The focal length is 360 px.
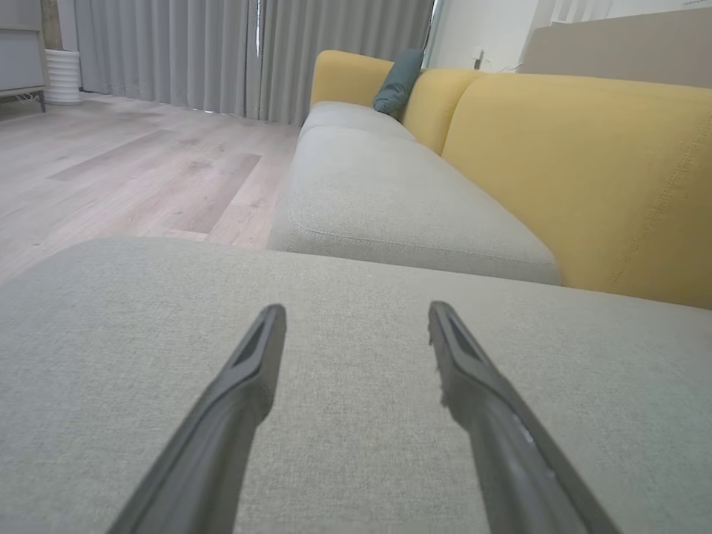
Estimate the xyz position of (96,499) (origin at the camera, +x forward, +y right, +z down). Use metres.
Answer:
(0.171, -0.131, 0.117)

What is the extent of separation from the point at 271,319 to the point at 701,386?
1.407 ft

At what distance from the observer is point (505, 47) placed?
1.827m

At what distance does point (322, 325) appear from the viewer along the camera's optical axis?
31.5 cm

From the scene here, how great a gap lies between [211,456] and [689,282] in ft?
2.794

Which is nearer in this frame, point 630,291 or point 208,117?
point 630,291

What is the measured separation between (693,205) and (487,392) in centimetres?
72.9

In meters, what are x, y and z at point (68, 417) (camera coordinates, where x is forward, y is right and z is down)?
(0.206, -0.172, 0.090)

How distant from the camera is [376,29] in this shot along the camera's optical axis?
3.251 metres

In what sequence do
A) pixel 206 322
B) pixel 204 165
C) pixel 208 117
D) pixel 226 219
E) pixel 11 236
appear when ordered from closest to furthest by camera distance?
pixel 206 322 → pixel 11 236 → pixel 226 219 → pixel 204 165 → pixel 208 117

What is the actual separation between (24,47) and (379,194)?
8.940 ft

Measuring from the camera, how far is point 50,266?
35.4cm

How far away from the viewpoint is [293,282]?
377mm

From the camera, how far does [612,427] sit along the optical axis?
10.32 inches

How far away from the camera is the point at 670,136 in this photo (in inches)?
22.69

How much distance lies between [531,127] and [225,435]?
3.577 ft

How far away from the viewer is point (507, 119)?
3.586 feet

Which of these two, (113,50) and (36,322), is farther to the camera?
(113,50)

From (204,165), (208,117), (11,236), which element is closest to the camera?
(11,236)

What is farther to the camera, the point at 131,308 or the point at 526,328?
the point at 526,328

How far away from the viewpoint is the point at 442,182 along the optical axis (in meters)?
0.933

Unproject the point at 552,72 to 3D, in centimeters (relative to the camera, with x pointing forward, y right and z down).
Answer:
(142.1, 76.6, -76.1)

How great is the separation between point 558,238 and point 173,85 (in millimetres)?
3672
